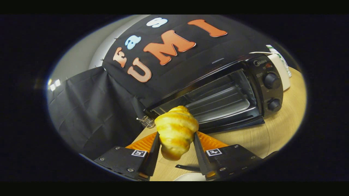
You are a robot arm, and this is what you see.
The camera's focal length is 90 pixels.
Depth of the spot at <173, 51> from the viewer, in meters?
0.608
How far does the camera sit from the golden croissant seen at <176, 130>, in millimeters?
115
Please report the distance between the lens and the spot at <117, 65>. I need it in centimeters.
86.9
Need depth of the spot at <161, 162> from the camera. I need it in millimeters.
254
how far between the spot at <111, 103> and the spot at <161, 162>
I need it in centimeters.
106.5
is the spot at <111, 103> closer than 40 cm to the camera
no
